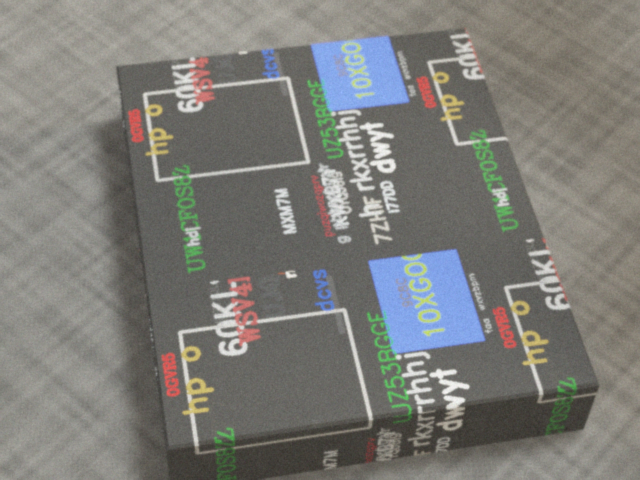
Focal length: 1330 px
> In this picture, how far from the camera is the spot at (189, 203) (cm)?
38.4 cm
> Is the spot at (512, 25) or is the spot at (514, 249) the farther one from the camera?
the spot at (512, 25)
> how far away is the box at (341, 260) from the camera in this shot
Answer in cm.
37.3 cm
